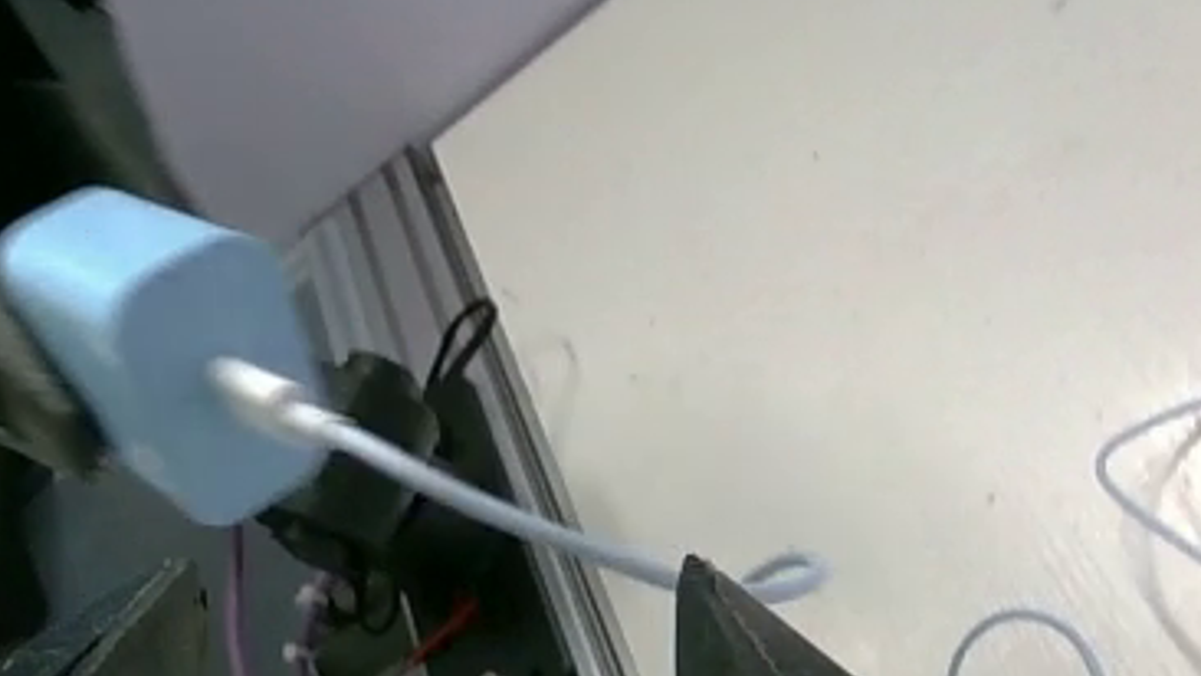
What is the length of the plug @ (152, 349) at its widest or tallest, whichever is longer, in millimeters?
around 57 millimeters
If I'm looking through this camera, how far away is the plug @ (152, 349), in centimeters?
That's 17.8 centimeters.
